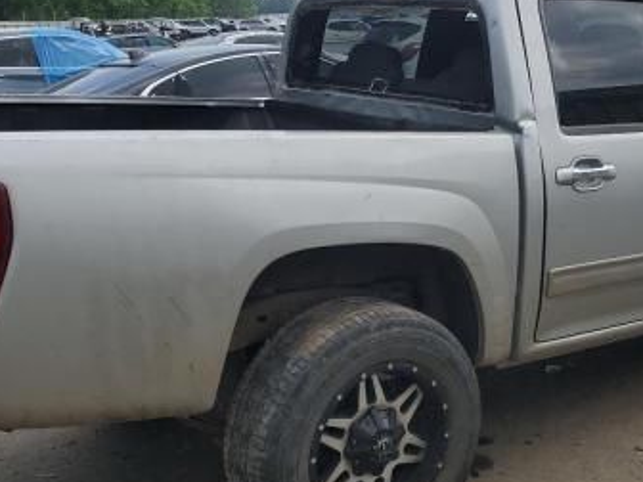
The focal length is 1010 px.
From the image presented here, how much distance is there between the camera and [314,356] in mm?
2932

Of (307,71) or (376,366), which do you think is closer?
(376,366)

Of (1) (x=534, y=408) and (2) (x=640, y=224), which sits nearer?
(2) (x=640, y=224)

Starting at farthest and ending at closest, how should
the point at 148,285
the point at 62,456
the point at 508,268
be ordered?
the point at 62,456 → the point at 508,268 → the point at 148,285

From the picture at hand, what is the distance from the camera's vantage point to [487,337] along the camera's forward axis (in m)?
3.43

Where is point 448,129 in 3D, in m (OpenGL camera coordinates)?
(0.46, 0.40, -3.61)

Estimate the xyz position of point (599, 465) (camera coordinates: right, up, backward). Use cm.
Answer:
(108, -87, -383)

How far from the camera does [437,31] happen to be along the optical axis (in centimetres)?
388

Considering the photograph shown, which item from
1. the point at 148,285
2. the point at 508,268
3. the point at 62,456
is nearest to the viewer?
the point at 148,285

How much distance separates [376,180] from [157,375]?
2.88 feet

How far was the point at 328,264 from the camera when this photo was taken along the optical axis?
324cm

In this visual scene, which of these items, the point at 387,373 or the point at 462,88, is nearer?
the point at 387,373

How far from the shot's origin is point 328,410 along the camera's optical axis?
296 centimetres

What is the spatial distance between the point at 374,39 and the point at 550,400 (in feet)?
5.86

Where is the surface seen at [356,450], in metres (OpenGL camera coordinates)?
(0.11, -0.64, -3.06)

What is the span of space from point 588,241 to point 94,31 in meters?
38.7

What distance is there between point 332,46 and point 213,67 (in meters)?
4.31

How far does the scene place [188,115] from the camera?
4.62 m

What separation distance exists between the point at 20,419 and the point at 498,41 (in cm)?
199

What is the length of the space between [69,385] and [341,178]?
0.97m

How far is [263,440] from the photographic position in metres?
2.89

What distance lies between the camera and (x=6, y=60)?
42.9 ft

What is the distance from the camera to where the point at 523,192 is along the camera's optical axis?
337cm
